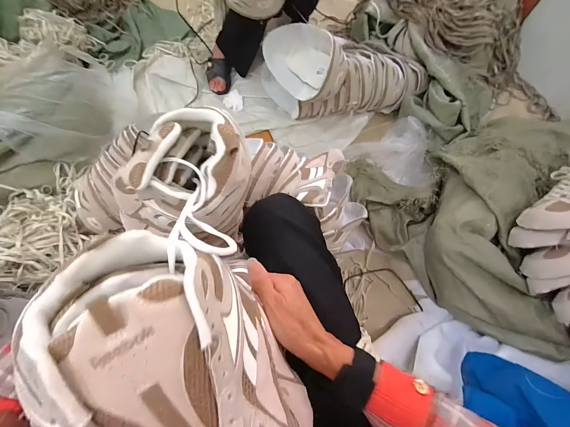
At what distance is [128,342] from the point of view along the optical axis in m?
0.151

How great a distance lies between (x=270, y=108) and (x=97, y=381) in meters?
0.993

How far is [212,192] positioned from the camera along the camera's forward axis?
12.04 inches

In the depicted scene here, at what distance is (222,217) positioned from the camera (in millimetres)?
336

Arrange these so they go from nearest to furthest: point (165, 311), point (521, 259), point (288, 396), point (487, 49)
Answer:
point (165, 311) < point (288, 396) < point (521, 259) < point (487, 49)

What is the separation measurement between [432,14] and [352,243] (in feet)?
2.593

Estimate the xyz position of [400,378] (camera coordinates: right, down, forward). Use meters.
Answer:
(0.110, 0.158, 0.258)

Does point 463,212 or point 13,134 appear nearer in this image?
point 463,212

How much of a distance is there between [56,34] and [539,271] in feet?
5.373

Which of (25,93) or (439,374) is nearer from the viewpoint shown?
(439,374)

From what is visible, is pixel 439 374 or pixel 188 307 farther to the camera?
pixel 439 374

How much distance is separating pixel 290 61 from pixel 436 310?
2.739 ft

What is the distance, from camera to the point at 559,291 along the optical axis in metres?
0.528

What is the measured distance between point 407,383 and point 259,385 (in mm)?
145

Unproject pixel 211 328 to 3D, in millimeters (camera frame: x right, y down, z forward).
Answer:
(-48, 74, 175)

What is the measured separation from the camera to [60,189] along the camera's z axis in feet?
2.762

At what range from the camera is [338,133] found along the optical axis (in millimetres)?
941

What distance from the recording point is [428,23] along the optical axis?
87.9 centimetres

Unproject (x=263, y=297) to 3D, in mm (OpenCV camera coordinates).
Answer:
(-23, 89, 285)

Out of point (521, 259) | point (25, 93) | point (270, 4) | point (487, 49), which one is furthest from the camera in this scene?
point (487, 49)

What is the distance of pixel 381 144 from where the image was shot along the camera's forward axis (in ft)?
2.954

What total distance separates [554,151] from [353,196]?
513 millimetres

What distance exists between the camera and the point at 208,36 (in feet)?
3.899
